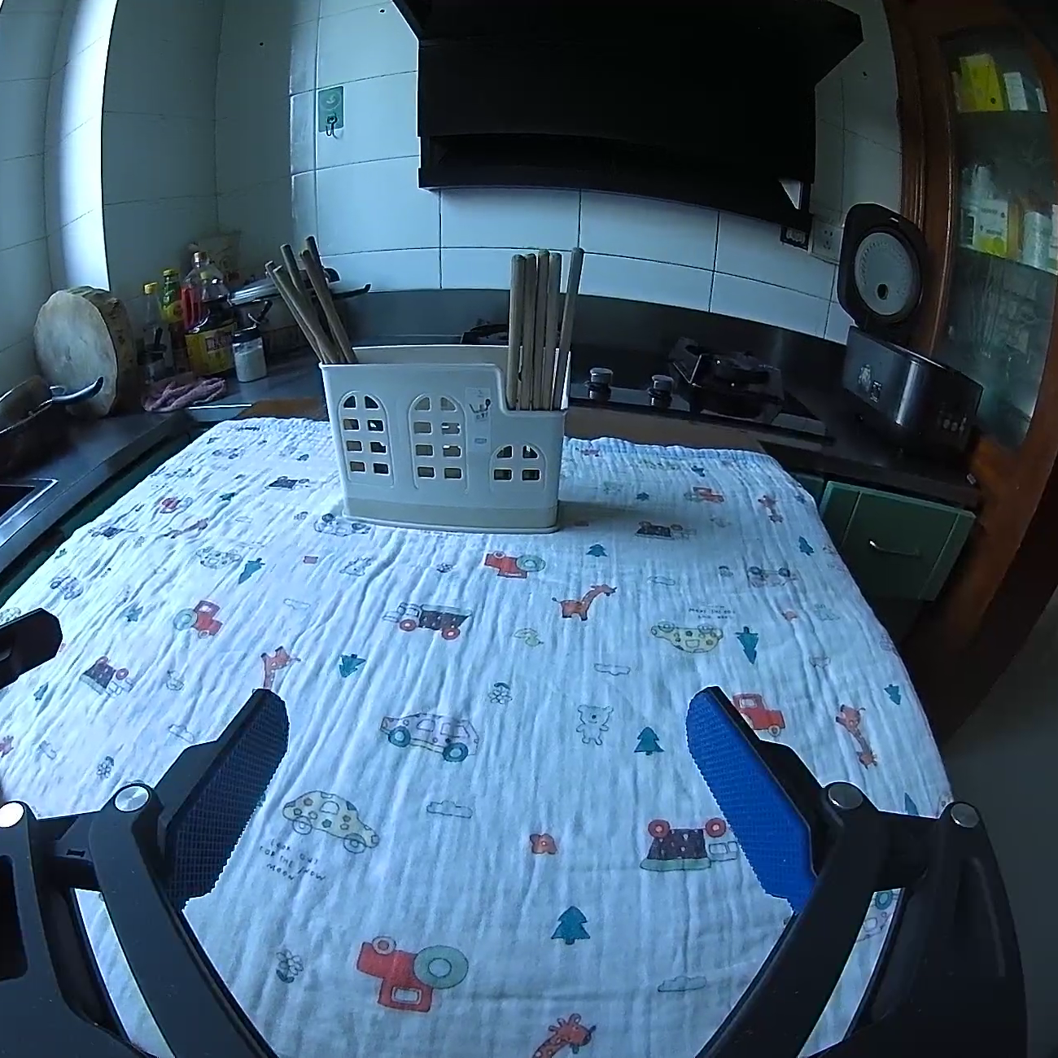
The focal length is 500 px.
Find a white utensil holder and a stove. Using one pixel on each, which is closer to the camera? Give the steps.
White utensil holder: pixel (433, 449), depth ≈ 38.5 cm
Stove: pixel (699, 383), depth ≈ 83.8 cm
Depths: 38.5 < 83.8
Answer: white utensil holder
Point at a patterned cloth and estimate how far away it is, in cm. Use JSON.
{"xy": [487, 850], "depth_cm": 20.4}
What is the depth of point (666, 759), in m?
0.240
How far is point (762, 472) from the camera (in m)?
0.531
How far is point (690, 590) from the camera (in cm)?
36.0
